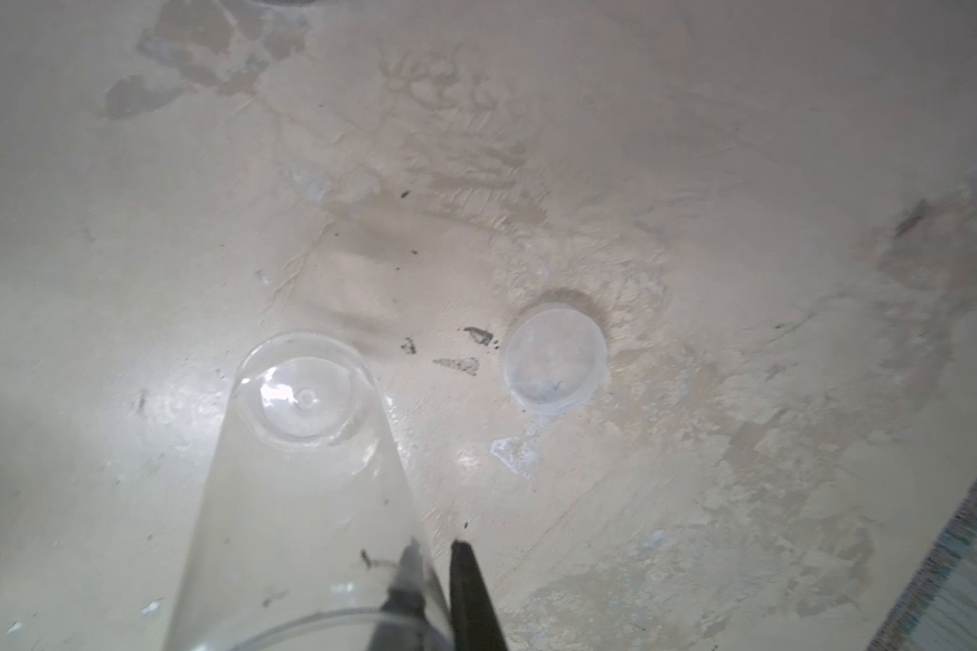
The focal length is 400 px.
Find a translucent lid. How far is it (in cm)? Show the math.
Pixel: (553, 361)
Opposite edges: (524, 406), (581, 313)
Apparent size = √((581 − 524)² + (406 − 313)²) = 109 px
True size ≈ 5.7 cm
Depth = focal length × true size / apparent size = 400 × 5.7 / 109 = 20.9 cm
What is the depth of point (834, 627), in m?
0.299
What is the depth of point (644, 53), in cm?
18.3
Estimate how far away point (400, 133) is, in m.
0.183
